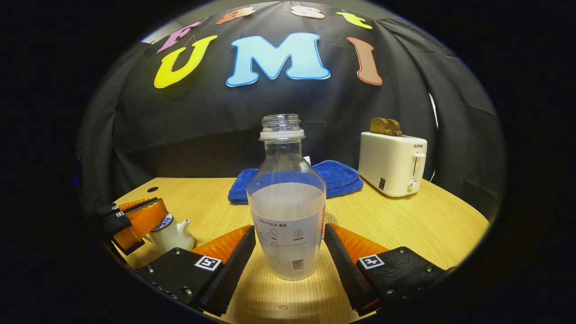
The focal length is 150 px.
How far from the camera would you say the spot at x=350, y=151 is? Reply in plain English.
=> In camera coordinates, the spot at x=350, y=151 has a depth of 48.3 cm.
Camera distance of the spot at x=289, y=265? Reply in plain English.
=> The spot at x=289, y=265 lies at roughly 10.2 cm from the camera.
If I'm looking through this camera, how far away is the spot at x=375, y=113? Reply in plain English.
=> In this image, the depth of the spot at x=375, y=113 is roughly 45.0 cm.
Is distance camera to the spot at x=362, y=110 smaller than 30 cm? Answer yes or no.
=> No
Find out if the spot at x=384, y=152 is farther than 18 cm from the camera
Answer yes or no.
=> Yes
